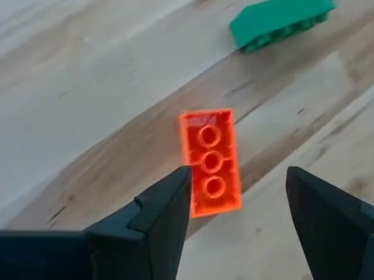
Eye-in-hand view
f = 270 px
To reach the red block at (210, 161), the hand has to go left.
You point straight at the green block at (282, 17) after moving 3.0 centimetres to the right and 6.7 centimetres up.
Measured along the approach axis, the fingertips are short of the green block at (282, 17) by 8.9 centimetres.
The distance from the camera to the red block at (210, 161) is 17.1 centimetres.
